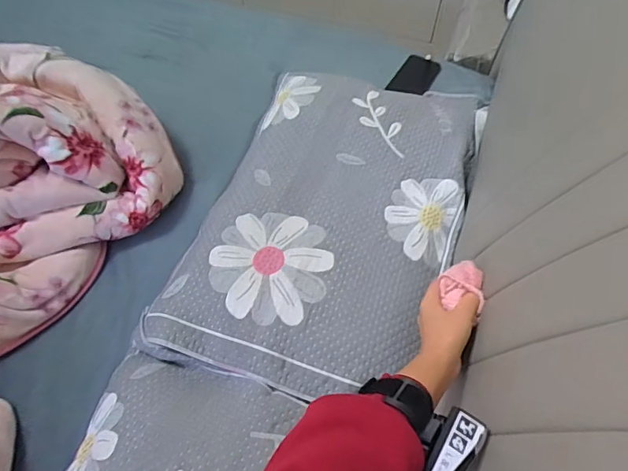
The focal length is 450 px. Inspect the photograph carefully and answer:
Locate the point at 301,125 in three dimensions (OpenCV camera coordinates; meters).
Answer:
(-0.023, -0.204, 0.833)

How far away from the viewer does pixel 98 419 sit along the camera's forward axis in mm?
631

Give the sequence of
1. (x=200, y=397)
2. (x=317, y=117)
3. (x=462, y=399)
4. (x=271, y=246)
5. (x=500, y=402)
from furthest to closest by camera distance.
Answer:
1. (x=317, y=117)
2. (x=271, y=246)
3. (x=200, y=397)
4. (x=462, y=399)
5. (x=500, y=402)

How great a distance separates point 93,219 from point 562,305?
72.9 cm

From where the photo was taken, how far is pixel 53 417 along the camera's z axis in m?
0.666

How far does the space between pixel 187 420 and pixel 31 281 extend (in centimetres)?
38.0

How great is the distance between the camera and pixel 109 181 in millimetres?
789

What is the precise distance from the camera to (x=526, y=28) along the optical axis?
80.2 centimetres

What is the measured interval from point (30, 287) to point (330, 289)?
1.628 feet

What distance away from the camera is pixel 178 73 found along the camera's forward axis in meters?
1.045

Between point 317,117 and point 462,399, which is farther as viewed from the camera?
point 317,117

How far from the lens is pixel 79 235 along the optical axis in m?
0.754

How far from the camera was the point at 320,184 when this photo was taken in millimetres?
760

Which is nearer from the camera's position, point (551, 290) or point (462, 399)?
point (551, 290)

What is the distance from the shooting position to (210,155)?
90.9 cm

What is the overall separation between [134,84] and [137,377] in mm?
695

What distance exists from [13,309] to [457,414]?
0.675 metres

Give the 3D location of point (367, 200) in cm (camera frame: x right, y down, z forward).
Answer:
(8.7, -5.7, 73.3)

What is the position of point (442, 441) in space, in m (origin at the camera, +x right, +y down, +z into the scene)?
(0.105, 0.168, 0.366)

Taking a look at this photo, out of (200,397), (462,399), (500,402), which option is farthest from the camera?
(200,397)

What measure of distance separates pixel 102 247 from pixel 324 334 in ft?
1.484

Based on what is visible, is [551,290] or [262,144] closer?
[551,290]

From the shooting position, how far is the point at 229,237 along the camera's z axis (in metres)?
0.711
